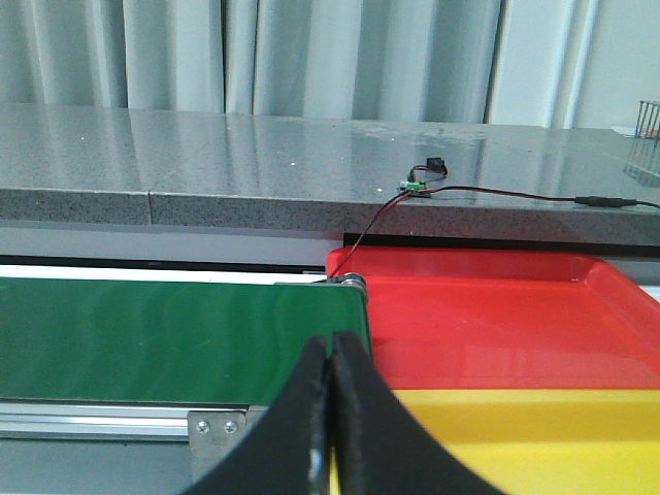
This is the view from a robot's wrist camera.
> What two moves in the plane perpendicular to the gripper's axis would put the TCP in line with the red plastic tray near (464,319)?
0.135 metres to the right, 0.192 metres down.
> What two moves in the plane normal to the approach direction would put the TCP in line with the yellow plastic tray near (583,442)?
0.176 metres to the right, 0.193 metres down.
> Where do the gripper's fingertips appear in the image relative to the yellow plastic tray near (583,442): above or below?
Above.
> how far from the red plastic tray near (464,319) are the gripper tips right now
0.431 metres.
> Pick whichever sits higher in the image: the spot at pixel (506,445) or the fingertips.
The fingertips.
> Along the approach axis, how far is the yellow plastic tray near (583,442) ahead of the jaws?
0.190 metres.
